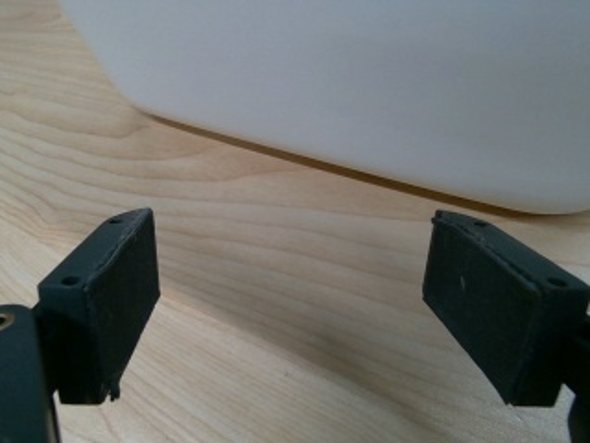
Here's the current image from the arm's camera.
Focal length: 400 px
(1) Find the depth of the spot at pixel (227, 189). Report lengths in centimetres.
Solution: Around 18.8 cm
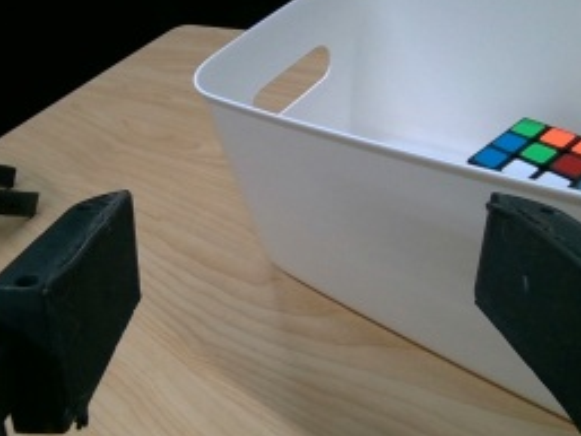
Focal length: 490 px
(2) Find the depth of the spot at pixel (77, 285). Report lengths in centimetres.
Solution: Around 7.3 cm
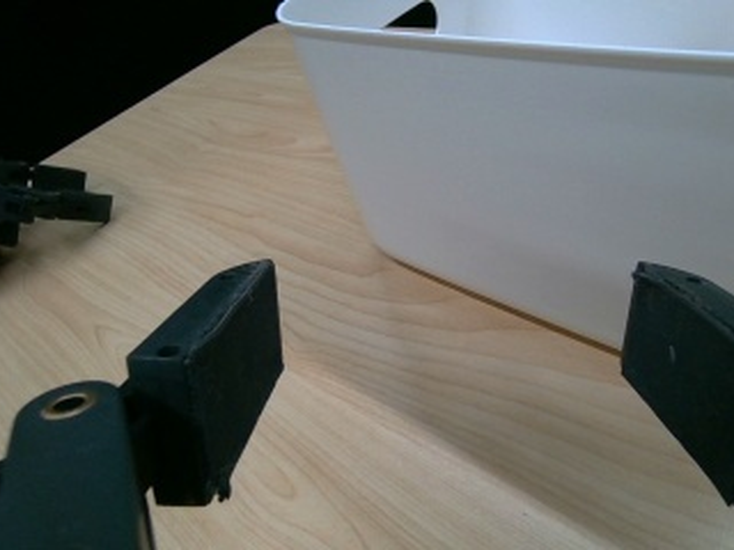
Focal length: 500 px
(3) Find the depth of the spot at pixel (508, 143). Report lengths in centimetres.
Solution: Around 17.0 cm
